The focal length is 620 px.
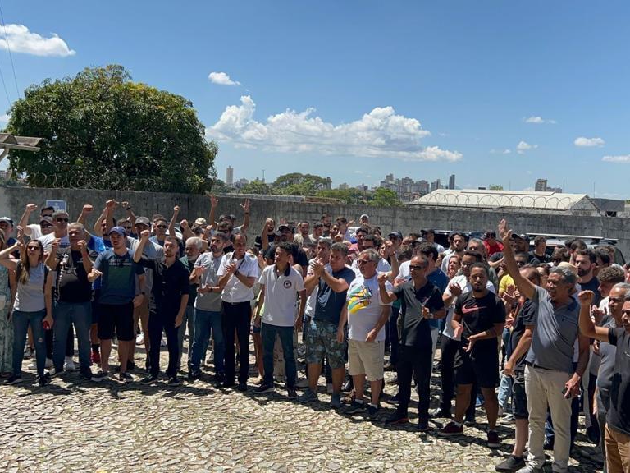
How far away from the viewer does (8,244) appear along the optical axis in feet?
29.5

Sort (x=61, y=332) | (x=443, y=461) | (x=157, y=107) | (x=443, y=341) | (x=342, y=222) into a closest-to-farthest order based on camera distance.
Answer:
(x=443, y=461) → (x=443, y=341) → (x=61, y=332) → (x=342, y=222) → (x=157, y=107)

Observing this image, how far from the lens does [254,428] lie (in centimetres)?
635

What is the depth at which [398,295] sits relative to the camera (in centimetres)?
661

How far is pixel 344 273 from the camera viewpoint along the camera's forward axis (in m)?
7.20

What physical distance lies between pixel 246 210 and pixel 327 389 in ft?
16.7

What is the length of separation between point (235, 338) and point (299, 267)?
1.79 m

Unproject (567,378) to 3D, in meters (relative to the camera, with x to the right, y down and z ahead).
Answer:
(2.12, 1.19, 5.07)

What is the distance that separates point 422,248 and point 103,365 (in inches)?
168

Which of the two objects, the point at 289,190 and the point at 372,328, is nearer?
the point at 372,328

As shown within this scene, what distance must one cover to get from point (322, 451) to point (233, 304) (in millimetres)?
2454

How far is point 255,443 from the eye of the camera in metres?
5.96

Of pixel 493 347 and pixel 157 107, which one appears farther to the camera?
pixel 157 107

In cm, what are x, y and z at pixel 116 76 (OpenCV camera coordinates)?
(-847, -681, 2675)

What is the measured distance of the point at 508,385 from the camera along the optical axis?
22.9 feet

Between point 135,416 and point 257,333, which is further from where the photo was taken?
point 257,333

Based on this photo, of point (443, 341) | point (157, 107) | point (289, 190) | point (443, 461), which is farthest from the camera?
point (289, 190)

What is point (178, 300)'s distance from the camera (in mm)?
7825

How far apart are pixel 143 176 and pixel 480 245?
19818 mm

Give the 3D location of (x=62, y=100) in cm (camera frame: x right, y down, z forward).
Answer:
(-991, -535, 2479)

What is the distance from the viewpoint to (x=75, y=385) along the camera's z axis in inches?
302

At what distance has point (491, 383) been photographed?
19.8ft

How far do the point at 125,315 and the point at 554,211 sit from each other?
1574 cm
